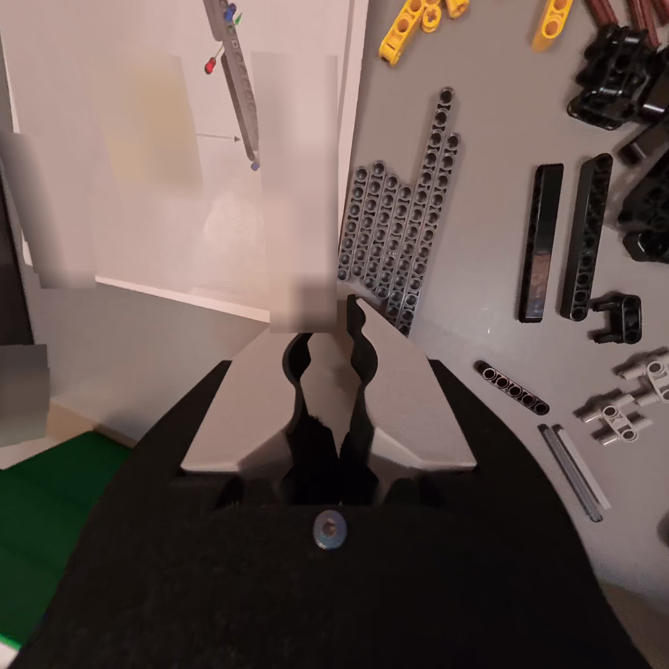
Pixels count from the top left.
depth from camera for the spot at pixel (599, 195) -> 4.7 inches
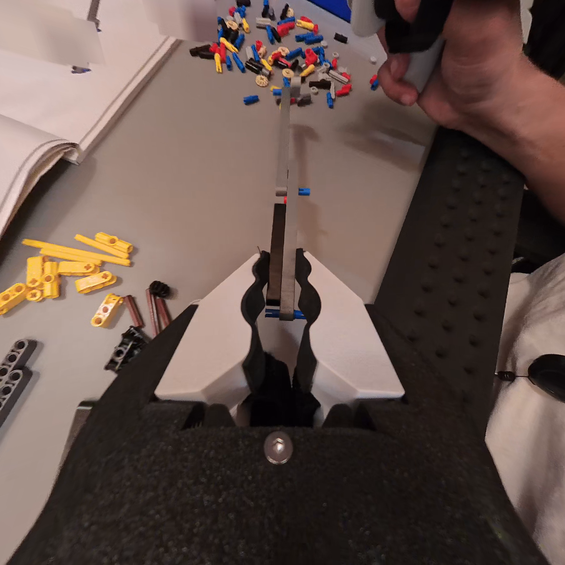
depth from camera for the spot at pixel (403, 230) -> 8.4 inches
